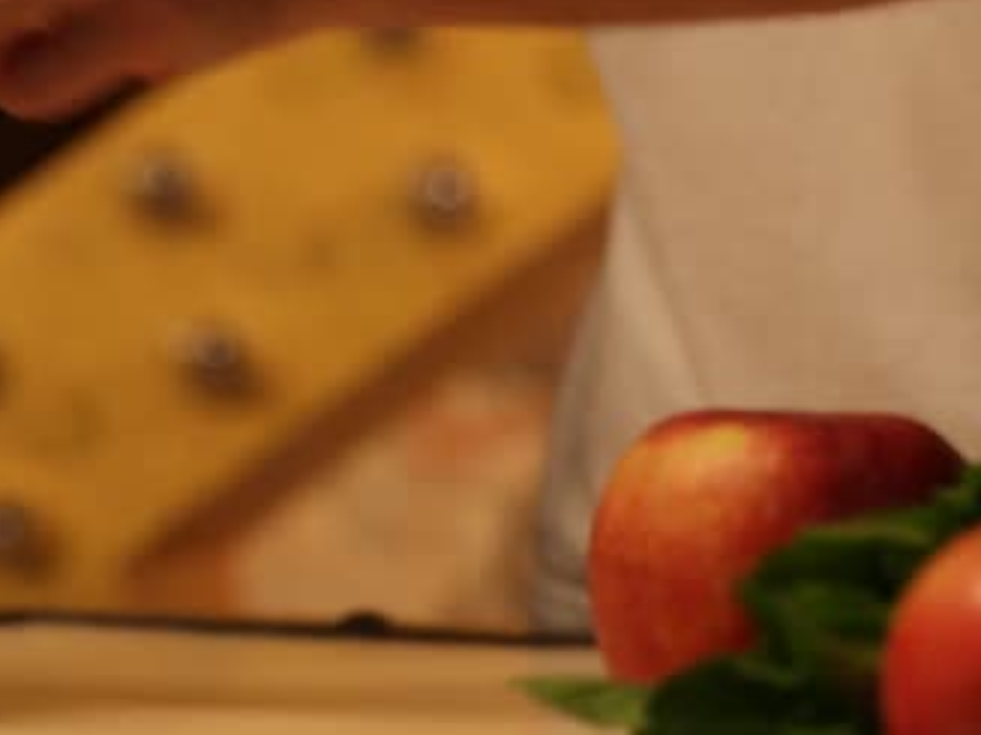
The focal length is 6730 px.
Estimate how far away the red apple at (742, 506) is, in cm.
142.3
